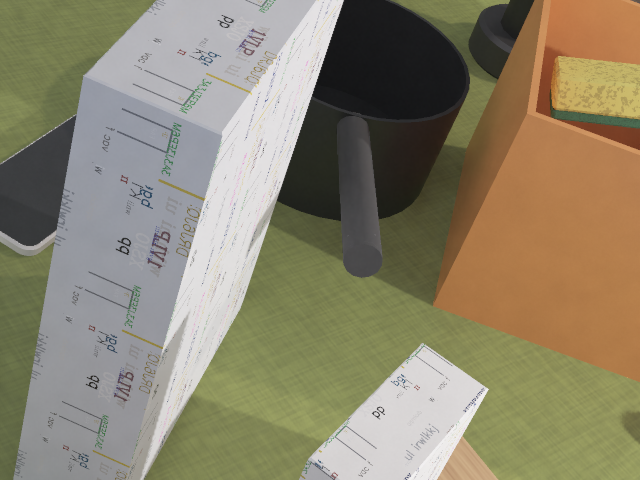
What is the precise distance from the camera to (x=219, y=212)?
0.500 metres

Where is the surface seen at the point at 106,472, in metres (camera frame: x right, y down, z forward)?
(-0.104, 0.114, 0.571)

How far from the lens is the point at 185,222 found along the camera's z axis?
0.460m

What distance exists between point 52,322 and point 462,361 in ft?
1.111

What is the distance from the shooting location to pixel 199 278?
525 millimetres

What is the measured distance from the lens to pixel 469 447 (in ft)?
2.129

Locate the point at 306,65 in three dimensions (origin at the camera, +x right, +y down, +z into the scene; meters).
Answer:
(-0.007, -0.086, 0.572)

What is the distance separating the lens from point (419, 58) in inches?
36.10

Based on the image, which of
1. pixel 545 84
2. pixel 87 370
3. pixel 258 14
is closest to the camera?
pixel 258 14

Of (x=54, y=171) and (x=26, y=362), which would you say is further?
(x=54, y=171)

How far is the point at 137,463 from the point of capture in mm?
586

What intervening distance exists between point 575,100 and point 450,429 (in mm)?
340

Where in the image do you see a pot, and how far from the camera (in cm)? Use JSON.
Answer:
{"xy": [377, 82], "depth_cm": 95.0}

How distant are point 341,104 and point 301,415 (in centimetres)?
32.9

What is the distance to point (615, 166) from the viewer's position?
0.710 m

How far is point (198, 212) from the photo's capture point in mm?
455

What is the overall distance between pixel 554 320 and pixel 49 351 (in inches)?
15.20

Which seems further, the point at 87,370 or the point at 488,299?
the point at 488,299
